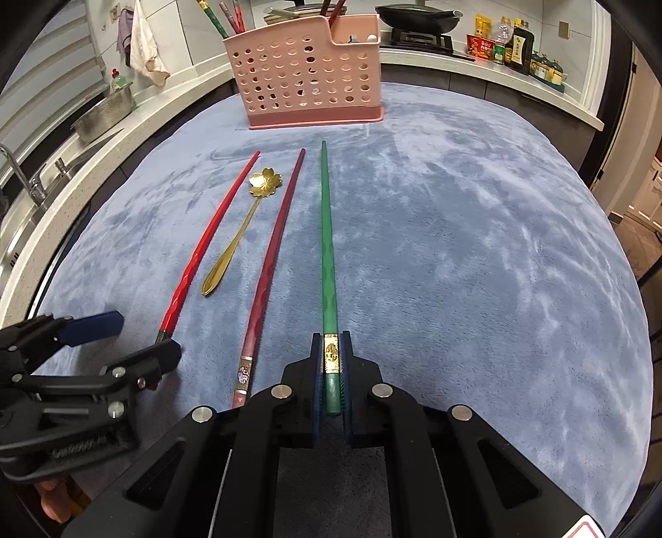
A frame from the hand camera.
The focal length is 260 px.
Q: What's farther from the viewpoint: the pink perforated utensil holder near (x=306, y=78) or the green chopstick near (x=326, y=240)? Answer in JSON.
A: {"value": "pink perforated utensil holder"}
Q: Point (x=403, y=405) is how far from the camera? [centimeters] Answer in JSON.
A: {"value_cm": 6.8}
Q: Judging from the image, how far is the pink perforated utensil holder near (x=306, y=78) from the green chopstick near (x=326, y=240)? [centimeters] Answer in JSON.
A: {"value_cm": 21.8}
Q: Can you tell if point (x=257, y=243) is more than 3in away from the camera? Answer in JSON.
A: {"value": true}
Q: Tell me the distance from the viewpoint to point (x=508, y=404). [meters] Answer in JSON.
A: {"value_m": 0.094}
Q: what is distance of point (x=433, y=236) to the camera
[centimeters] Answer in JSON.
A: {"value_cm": 15.5}
